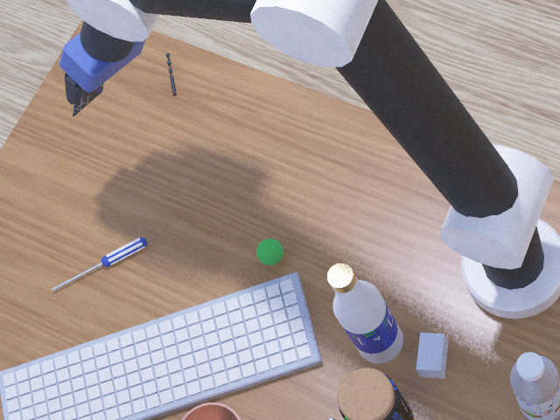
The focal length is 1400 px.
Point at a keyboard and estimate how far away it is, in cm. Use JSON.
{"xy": [171, 360], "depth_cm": 183.6}
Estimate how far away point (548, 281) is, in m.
1.722
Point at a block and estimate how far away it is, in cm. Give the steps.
Position in the image: (432, 355)
Edge pixels: (430, 377), (434, 334)
Apparent span = sqrt((434 - 430)^2 + (377 - 334)^2) = 43 px
Actual span: about 5.4 cm
Depth = focal length * actual span / apparent span = 1400 * 5.4 / 43 = 175.8 cm
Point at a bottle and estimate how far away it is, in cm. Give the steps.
Position in the image: (364, 316)
Edge pixels: (342, 326), (382, 299)
Apparent span = sqrt((382 - 342)^2 + (326 - 299)^2) = 48 px
Actual span: about 5.8 cm
Depth = focal length * actual span / apparent span = 1400 * 5.8 / 48 = 169.2 cm
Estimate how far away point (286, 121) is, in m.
1.955
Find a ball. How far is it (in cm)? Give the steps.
Position in the image: (269, 251)
Edge pixels: (256, 252), (283, 252)
Apparent span = 283 - 256 = 27 px
Actual span: about 3.5 cm
Depth = focal length * actual span / apparent span = 1400 * 3.5 / 27 = 181.5 cm
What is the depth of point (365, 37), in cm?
128.3
